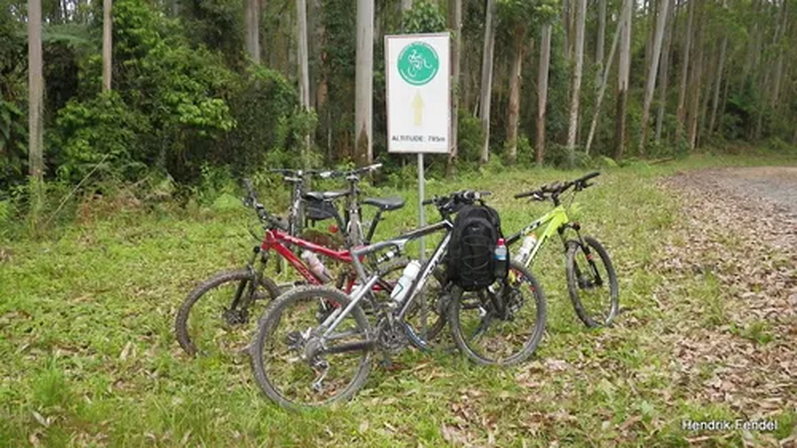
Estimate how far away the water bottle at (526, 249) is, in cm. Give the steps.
Edge pixels: (534, 233), (520, 262)
True size ≈ 26.9 cm
Size in the image = √((534 - 520)² + (262 - 233)²) = 32 px
Focal length ≈ 580 px
Depth = focal length × true size / size in the image = 580 × 26.9 / 32 = 487.6 cm
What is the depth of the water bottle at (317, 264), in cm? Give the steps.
Edge pixels: (304, 250), (329, 281)
True size ≈ 30.3 cm
Size in the image = √((329 - 304)² + (281 - 250)²) = 40 px
Depth = focal length × true size / size in the image = 580 × 30.3 / 40 = 439.4 cm
